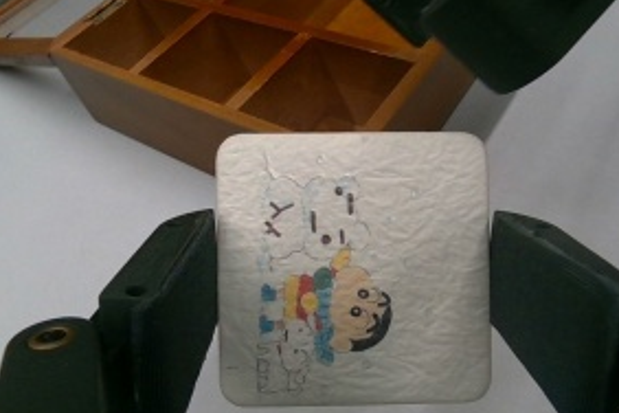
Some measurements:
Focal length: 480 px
Does the wooden tray at (x=205, y=60) need moving right or left to be centred horizontally in the frame?
Answer:
right
Horizontal direction for moving the card to the wooden tray at (x=205, y=60)? (left/right)
Answer:
left
Is the card too wide for a parallel gripper with a 10 centimetres stroke? True or false?
Answer:
false
If the robot picked up the card and set it down at the wooden tray at (x=205, y=60), would the object move farther from the camera or closer to the camera?
Answer:
farther
If the card were slid to the wooden tray at (x=205, y=60), which way would it move in the image, down or up?
Answer:
up
